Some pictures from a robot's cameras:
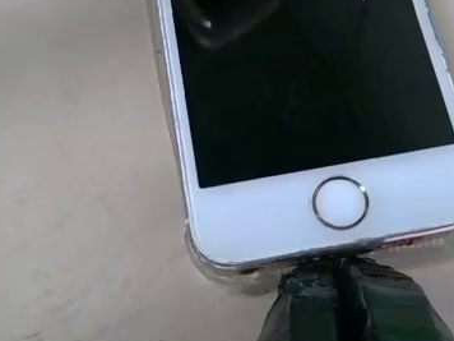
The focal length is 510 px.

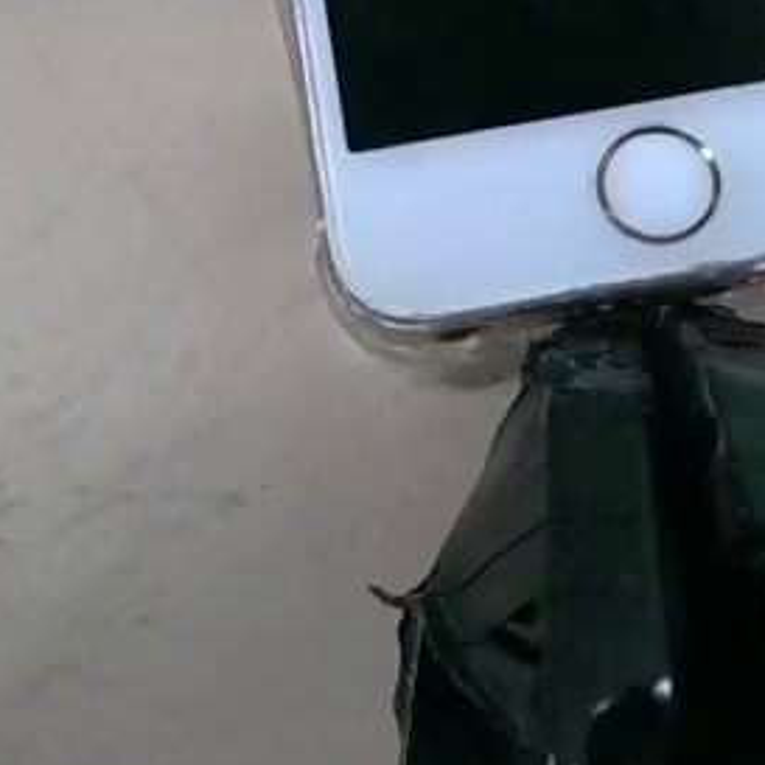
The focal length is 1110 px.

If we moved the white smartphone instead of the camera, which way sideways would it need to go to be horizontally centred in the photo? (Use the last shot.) Left
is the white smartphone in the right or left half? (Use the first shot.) Right
